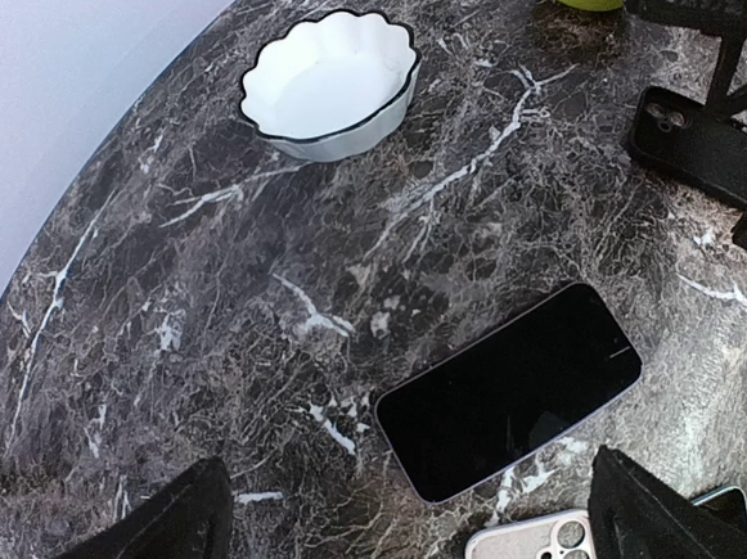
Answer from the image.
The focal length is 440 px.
Estimate how far the phone at (472,417) sits to the left or right of the gripper tips. In centimeters, please.
Answer:
right by 3.6
Robot self-check: advance 20 cm in gripper direction; still short of the phone at (472,417)? Yes or no?
Answer:
No.
Looking at the image, is the white bowl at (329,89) situated on the gripper's left or right?
Answer:
left
gripper to the marble: go left or go right?
Answer:
left
Work out how far the white bowl is from the camera's viewpoint. In centimeters, please.
Answer:
33.8
